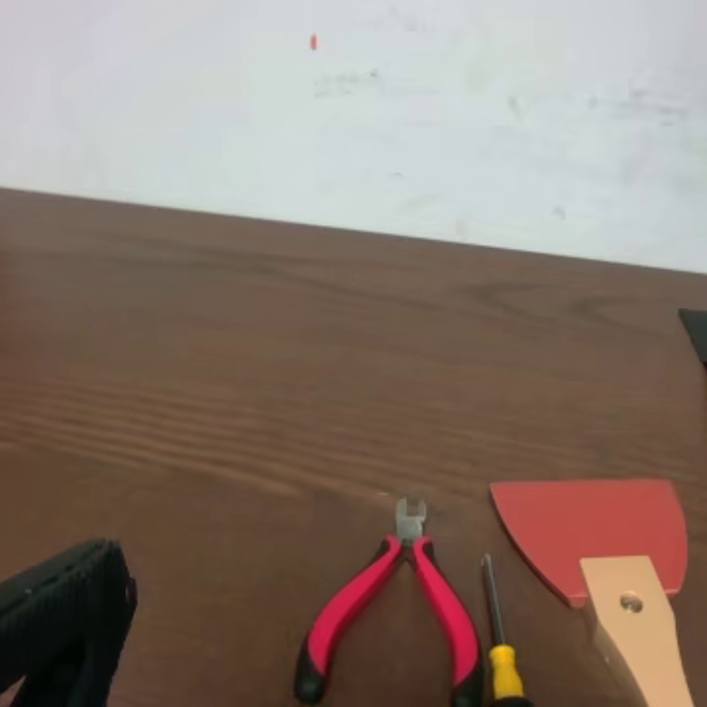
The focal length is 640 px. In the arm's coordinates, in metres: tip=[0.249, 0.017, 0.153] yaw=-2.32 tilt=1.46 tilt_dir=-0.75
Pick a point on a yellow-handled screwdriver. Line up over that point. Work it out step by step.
Yellow-handled screwdriver: pixel (501, 649)
Where the gripper would land: below the picture
Gap right in the picture ≈ 0.034 m
Gap up in the picture ≈ 0.090 m
Picture right, in the arm's axes = (cos(yaw), sin(yaw)) = (cos(-2.32), sin(-2.32)) = (-0.681, -0.732)
Picture up, in the arm's axes = (-sin(yaw), cos(yaw)) = (0.732, -0.681)
Move = gap right × picture right + gap up × picture up = 0.034 × (-0.681, -0.732) + 0.090 × (0.732, -0.681) = (0.043, -0.086) m
New position = tip + move = (0.249, 0.017) + (0.043, -0.086) = (0.292, -0.069) m
Distance to move = √(0.043² + (-0.086)²) = 0.096 m
Lined up already (within 0.02 m)? 0.096 ≥ 0.02, so no
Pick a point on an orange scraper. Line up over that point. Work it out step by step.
Orange scraper: pixel (599, 550)
Where the gripper would land: below the picture
Gap right in the picture ≈ 0.083 m
Gap up in the picture ≈ 0.141 m
Picture right, in the arm's axes = (cos(yaw), sin(yaw)) = (cos(-2.32), sin(-2.32)) = (-0.681, -0.732)
Picture up, in the arm's axes = (-sin(yaw), cos(yaw)) = (0.732, -0.681)
Move = gap right × picture right + gap up × picture up = 0.083 × (-0.681, -0.732) + 0.141 × (0.732, -0.681) = (0.047, -0.157) m
New position = tip + move = (0.249, 0.017) + (0.047, -0.157) = (0.296, -0.140) m
Distance to move = √(0.047² + (-0.157)²) = 0.164 m
Lined up already (within 0.02 m)? 0.164 ≥ 0.02, so no
